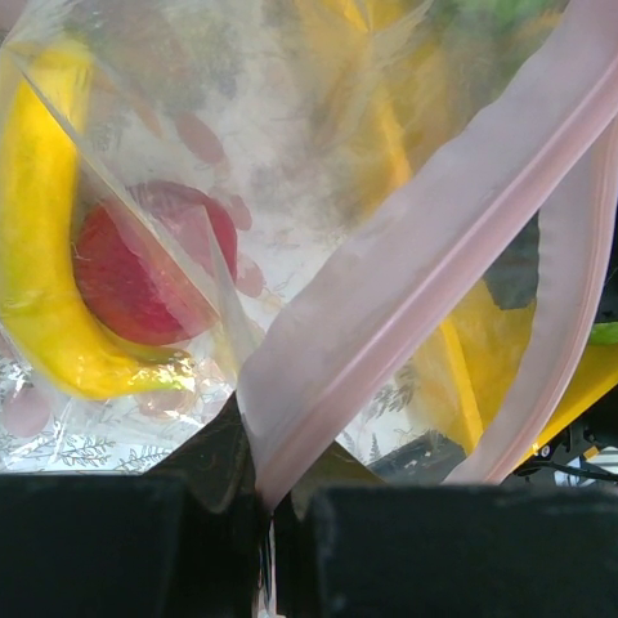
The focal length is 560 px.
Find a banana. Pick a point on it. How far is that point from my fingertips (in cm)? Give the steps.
Where the fingertips would meet: at (266, 384), depth ≈ 14.9 cm
Banana: at (99, 367), depth ≈ 23.9 cm
Ahead = object depth - fingertip depth = 23.9 - 14.9 = 9.0 cm
Right of the fingertips ≈ -7.3 cm
Down from the fingertips ≈ 0.4 cm
Straight-line distance = √(ahead² + right² + down²) = √(9.0² + (-7.3)² + 0.4²) = 11.6 cm
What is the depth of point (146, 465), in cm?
32.7
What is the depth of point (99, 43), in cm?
28.0
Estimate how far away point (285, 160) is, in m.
0.34
